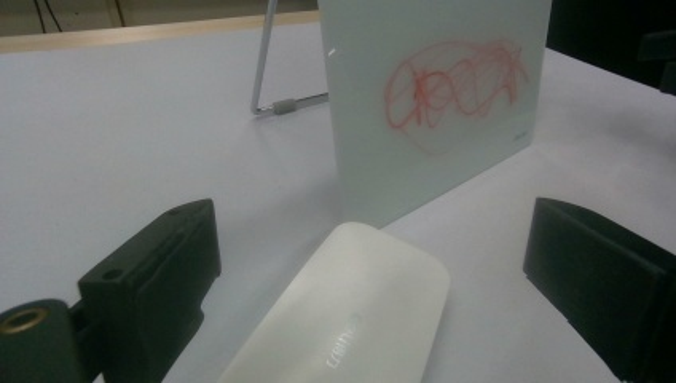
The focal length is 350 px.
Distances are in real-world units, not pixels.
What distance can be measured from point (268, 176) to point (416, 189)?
9.7 centimetres

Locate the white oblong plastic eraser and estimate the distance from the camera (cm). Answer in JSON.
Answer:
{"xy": [351, 311], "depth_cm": 13.6}

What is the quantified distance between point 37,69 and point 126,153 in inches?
6.27

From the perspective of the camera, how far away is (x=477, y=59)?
221 millimetres

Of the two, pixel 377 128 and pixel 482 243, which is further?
pixel 482 243

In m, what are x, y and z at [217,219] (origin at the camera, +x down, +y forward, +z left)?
(0.016, 0.198, 0.068)

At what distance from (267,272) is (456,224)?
0.399 feet

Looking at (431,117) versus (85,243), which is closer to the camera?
(85,243)

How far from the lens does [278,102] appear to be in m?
0.286

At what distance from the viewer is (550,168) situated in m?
0.282

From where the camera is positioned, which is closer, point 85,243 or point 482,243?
point 85,243

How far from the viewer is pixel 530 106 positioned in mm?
286

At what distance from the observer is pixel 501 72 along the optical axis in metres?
0.243

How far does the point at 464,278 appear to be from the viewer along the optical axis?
0.188 meters

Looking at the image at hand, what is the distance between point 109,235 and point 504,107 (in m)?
0.273

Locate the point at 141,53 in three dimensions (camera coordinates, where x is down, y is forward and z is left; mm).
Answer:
(-137, 342, 195)

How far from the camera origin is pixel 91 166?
0.711ft

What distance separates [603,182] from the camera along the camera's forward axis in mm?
277
